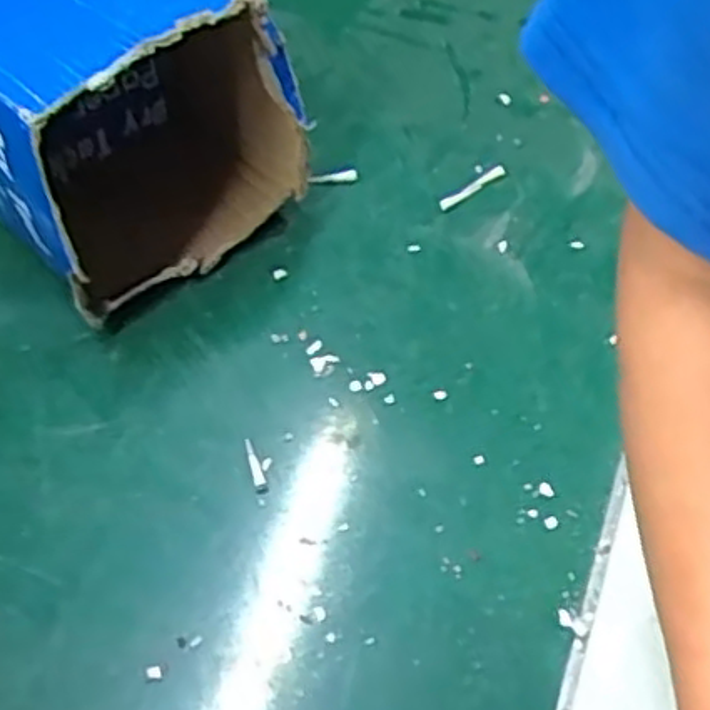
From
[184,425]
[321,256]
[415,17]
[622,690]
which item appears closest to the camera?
[622,690]

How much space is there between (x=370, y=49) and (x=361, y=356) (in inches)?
9.27

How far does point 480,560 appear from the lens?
17.06 inches

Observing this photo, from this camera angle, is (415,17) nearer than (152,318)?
No

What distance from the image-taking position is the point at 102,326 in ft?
1.62

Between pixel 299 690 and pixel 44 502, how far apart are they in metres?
0.15

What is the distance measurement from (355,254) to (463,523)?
6.44 inches

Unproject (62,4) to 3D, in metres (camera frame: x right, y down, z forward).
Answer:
(-0.130, -0.156, 0.448)

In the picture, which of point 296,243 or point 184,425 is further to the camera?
point 296,243

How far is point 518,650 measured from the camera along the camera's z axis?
1.347 ft

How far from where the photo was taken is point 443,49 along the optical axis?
2.023 feet

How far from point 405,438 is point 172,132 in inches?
8.96

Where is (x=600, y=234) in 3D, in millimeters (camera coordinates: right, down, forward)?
(132, -65, 535)

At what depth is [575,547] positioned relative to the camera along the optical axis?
0.44 m

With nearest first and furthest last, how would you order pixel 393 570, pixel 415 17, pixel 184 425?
pixel 393 570 → pixel 184 425 → pixel 415 17

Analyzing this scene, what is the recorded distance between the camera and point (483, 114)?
1.918ft

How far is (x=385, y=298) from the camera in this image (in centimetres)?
51.2

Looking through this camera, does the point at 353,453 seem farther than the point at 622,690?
Yes

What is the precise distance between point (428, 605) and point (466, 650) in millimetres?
25

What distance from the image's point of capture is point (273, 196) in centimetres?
54.0

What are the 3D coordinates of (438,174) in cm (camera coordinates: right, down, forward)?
(4.7, -10.1, 56.2)

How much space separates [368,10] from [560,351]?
277 millimetres

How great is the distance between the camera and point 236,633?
416mm
